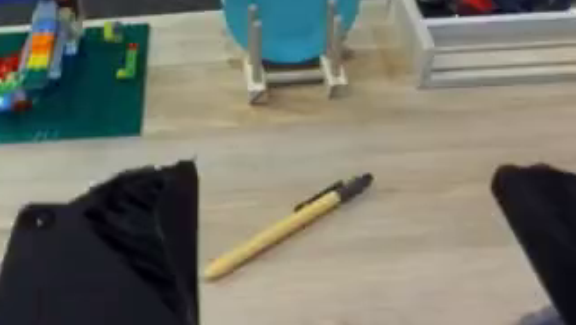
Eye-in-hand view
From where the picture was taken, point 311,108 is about 55.2 cm away.
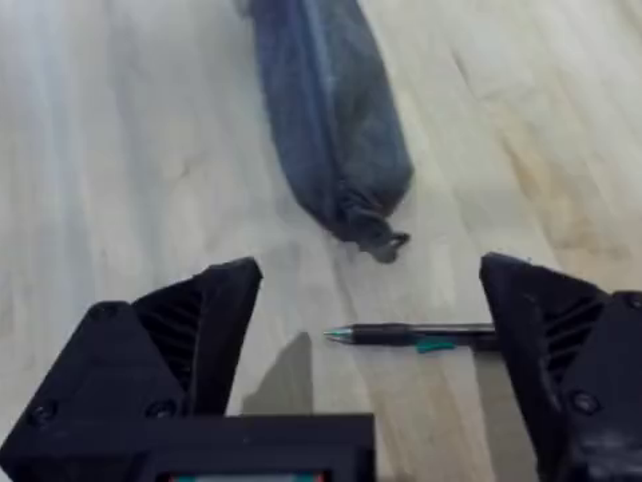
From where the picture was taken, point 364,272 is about 30.7 cm away.
